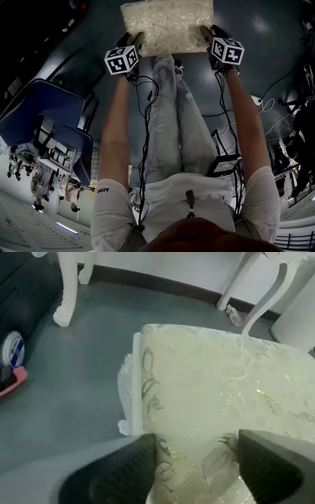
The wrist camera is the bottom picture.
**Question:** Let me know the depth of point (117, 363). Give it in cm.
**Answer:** 63.9

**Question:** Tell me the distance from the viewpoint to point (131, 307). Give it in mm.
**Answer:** 841

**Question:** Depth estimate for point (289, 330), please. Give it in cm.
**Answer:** 95.1

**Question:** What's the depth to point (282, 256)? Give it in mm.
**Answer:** 423

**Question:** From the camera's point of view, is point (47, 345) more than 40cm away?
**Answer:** Yes.

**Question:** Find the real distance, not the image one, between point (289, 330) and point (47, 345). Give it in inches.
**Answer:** 59.3

